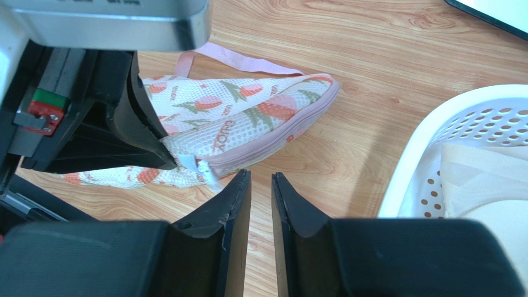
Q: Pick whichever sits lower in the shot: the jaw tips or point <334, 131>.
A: the jaw tips
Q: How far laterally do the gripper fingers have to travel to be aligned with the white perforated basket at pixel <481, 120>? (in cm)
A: 17.7 cm right
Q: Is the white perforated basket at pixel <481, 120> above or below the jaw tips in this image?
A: above
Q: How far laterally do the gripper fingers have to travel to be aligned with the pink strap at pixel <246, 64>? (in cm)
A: 1.8 cm left
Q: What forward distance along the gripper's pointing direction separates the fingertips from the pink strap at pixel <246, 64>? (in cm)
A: roughly 21.5 cm
